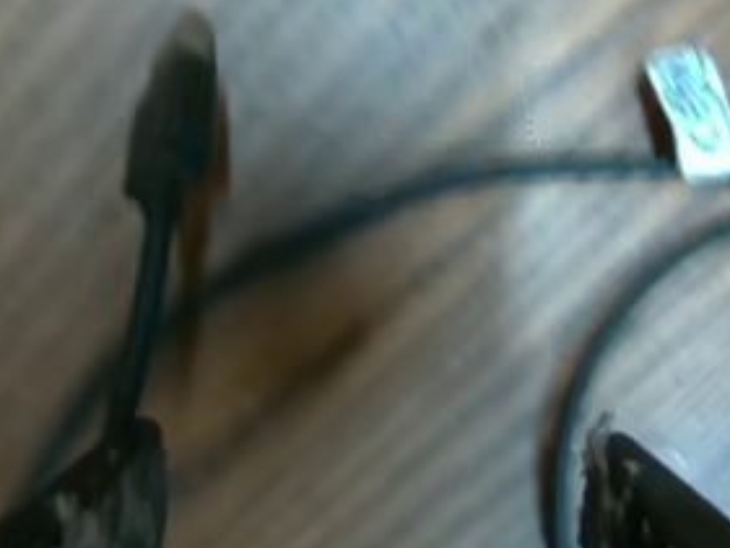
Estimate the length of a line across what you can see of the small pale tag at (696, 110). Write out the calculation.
True size: about 2.2 cm
Edges: (674, 47), (720, 179)
Size in the image = sqrt((720 - 674)^2 + (179 - 47)^2) = 140 px
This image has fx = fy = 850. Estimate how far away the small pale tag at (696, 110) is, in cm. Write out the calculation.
Depth = focal length * true size / size in the image = 850 * 2.2 / 140 = 13.4 cm
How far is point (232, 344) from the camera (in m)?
0.136
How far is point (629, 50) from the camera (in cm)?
13.8
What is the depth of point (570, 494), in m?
0.138
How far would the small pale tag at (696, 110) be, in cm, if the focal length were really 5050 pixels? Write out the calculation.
Depth = focal length * true size / size in the image = 5050 * 2.2 / 140 = 79.4 cm
